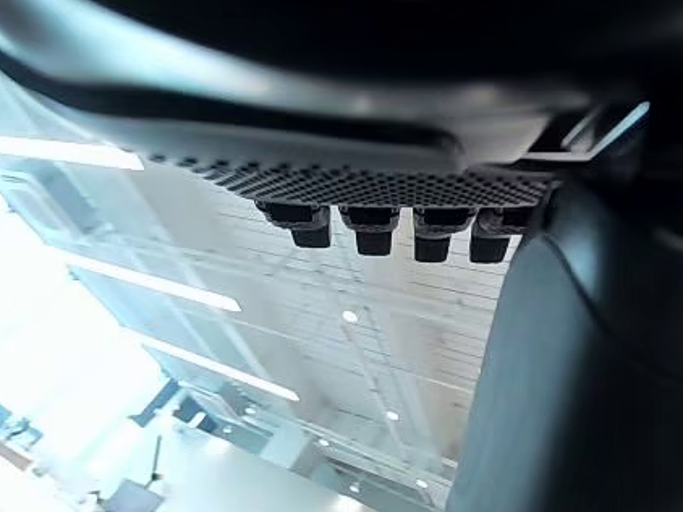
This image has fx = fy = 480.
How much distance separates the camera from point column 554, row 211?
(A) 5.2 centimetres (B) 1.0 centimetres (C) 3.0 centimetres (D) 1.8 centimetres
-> A
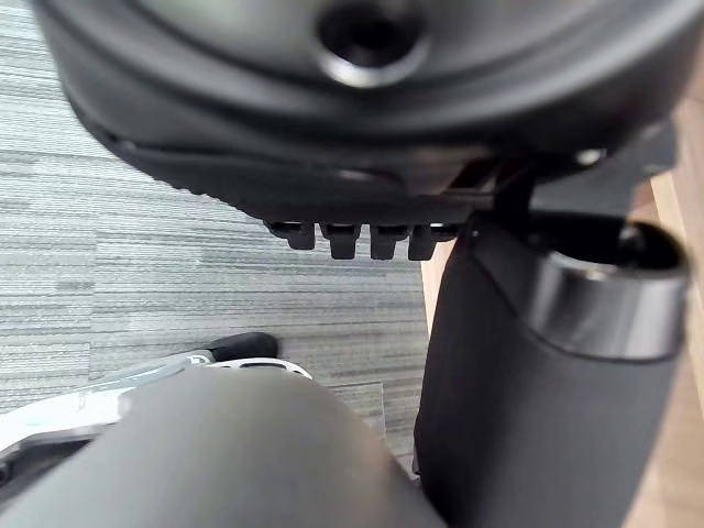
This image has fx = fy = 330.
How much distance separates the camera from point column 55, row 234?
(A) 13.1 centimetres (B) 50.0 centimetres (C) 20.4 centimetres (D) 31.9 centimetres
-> B
